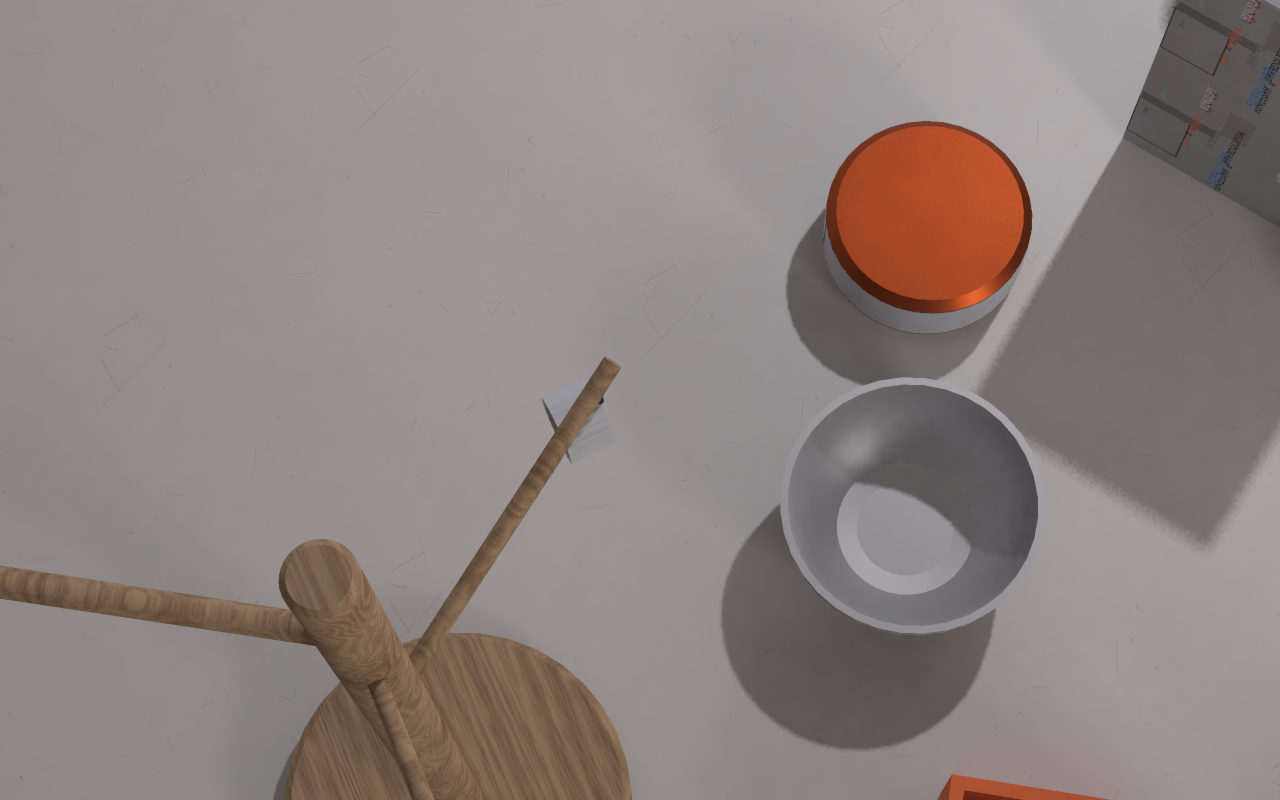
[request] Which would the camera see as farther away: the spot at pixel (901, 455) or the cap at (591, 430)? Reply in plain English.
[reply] Of the spot at pixel (901, 455) and the cap at (591, 430), the one sitting further away is the spot at pixel (901, 455).
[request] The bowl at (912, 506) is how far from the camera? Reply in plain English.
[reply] Relative to the camera, the bowl at (912, 506) sits at a depth of 1035 millimetres.
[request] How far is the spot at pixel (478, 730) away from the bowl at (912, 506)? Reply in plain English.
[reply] Straight-line distance, the spot at pixel (478, 730) to the bowl at (912, 506): 199 millimetres.
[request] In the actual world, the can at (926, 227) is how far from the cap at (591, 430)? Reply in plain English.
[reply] Measured in 3D, the distance from the can at (926, 227) to the cap at (591, 430) is 296 millimetres.
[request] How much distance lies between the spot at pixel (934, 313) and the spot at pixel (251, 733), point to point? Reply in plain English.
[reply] Measured in 3D, the distance from the spot at pixel (934, 313) to the spot at pixel (251, 733) is 325 millimetres.
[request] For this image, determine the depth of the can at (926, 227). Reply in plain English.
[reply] The estimated depth of the can at (926, 227) from the camera is 1038 millimetres.
